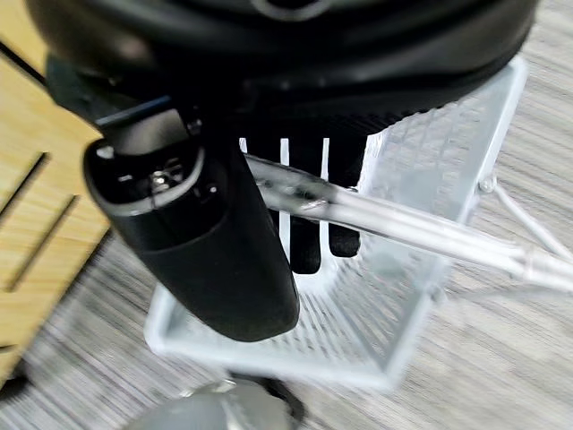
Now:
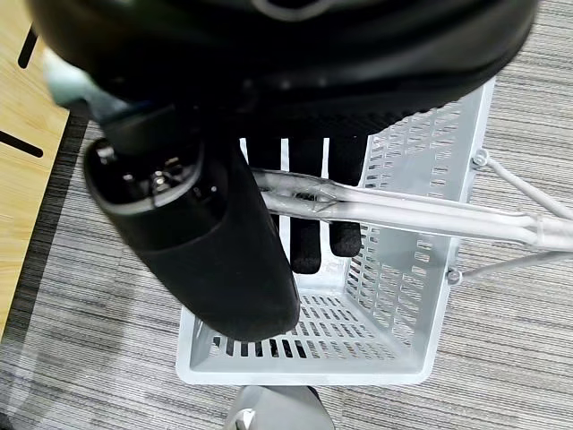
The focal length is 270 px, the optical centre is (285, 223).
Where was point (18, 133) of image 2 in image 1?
hidden
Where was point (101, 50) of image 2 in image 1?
on the gripper
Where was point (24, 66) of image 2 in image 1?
hidden
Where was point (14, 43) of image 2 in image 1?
hidden
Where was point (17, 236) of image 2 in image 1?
[88, 233]
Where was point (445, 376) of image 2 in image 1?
out of view
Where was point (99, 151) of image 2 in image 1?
on the gripper
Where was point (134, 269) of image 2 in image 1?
hidden
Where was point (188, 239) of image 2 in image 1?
on the gripper
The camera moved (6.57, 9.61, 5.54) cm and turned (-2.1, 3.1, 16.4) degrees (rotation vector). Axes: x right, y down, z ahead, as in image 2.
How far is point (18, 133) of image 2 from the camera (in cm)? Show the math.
Match in image 1: hidden, so can't triangulate
Depth by eye ≈ 45.0 cm
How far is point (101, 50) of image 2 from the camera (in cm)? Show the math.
Match in image 1: it moves with the camera, so can't triangulate
Depth by eye ≈ 4.0 cm
